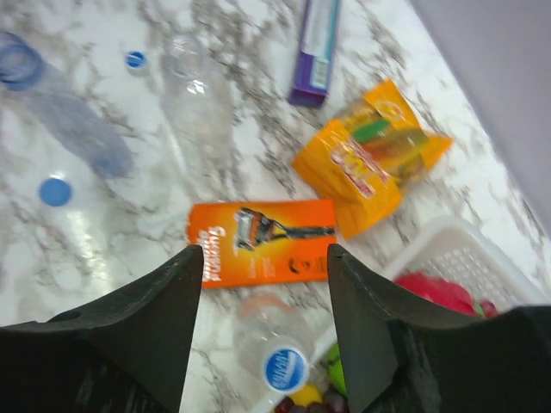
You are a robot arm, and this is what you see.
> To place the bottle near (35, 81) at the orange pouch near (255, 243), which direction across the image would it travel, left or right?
right
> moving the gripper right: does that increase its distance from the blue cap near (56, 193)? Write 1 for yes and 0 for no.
1
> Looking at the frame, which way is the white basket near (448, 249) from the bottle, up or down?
down
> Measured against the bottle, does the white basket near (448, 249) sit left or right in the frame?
right
